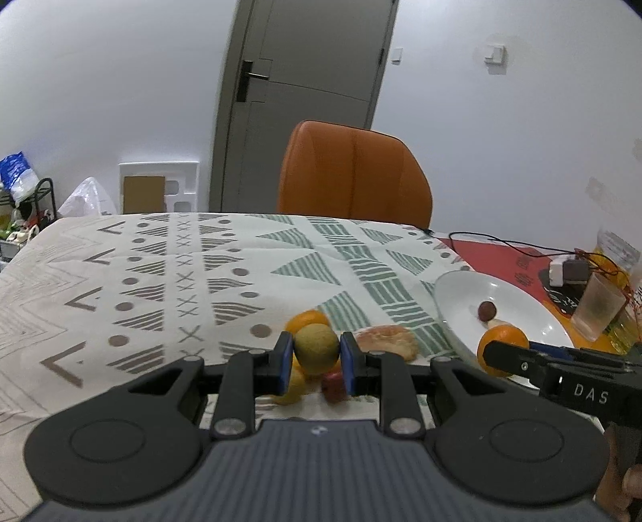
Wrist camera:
Operator: How far away from the viewer does the spot at pixel (188, 54) sit (mm)? Use a full sentence.
Robot: The range from the camera to the spot at pixel (188, 54) is 1109 millimetres.
Operator: what depth is the spot at pixel (216, 48) at
In mm, please. Use a full sentence.
Robot: Looking through the camera, the spot at pixel (216, 48) is about 1140 millimetres away.
Operator: How much extra depth does the spot at pixel (388, 179) have over the spot at pixel (199, 405) (mm)? Use a full sentence.
Robot: With the spot at pixel (199, 405) set to zero depth, the spot at pixel (388, 179) sits at 727 millimetres.
Operator: Which lies at the greater depth: the spot at pixel (532, 190) or the spot at pixel (332, 307)? Use a full sentence.
Robot: Between the spot at pixel (332, 307) and the spot at pixel (532, 190), the one that lies farther from the camera is the spot at pixel (532, 190).
